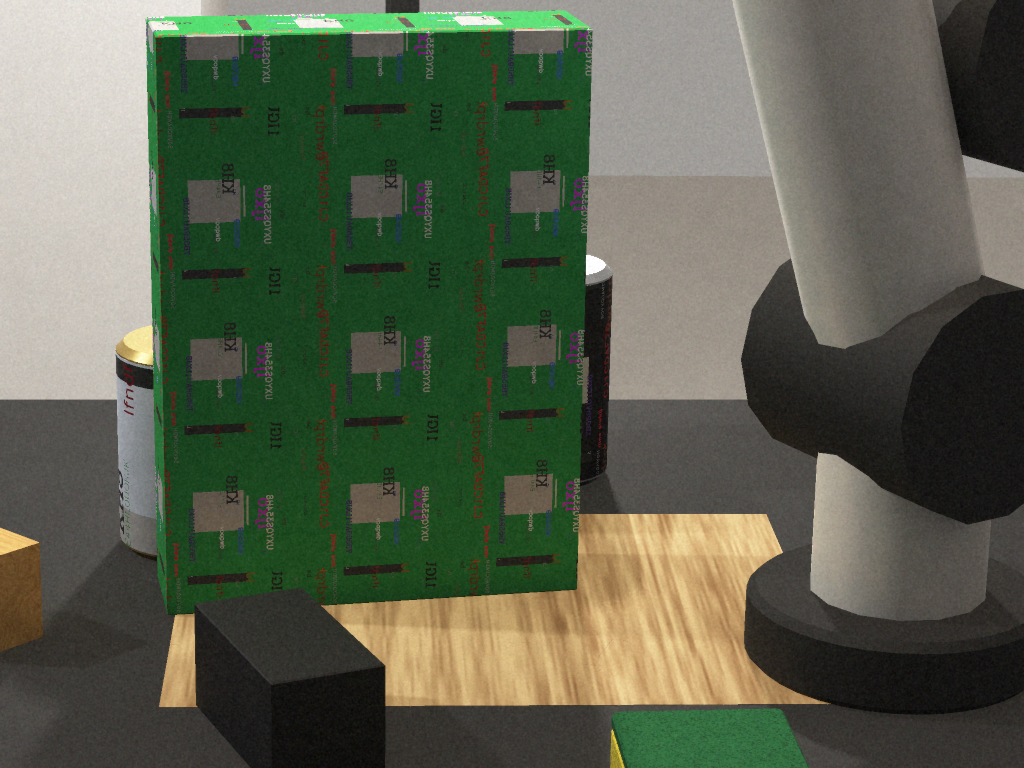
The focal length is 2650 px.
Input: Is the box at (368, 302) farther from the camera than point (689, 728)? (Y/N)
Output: Y
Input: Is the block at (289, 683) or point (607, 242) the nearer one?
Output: The block at (289, 683)
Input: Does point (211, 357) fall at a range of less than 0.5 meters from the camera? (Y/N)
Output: N
